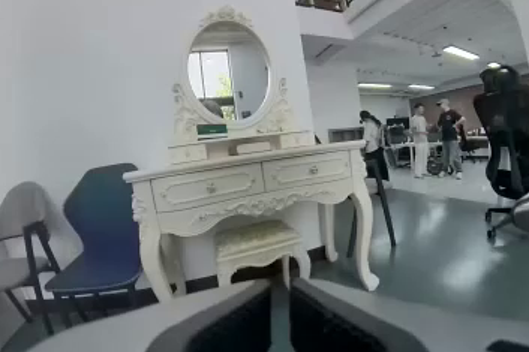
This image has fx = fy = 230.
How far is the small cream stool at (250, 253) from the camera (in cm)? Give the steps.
Real size ≈ 33.3 cm
Edge pixels: (216, 254), (306, 252)
Apparent size = √((306 - 216)² + (254 - 252)²) = 90 px
Depth = focal length × real size / apparent size = 230 × 33.3 / 90 = 85.1 cm
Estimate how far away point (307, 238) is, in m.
1.242
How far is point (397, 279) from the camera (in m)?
0.943
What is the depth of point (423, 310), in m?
0.068
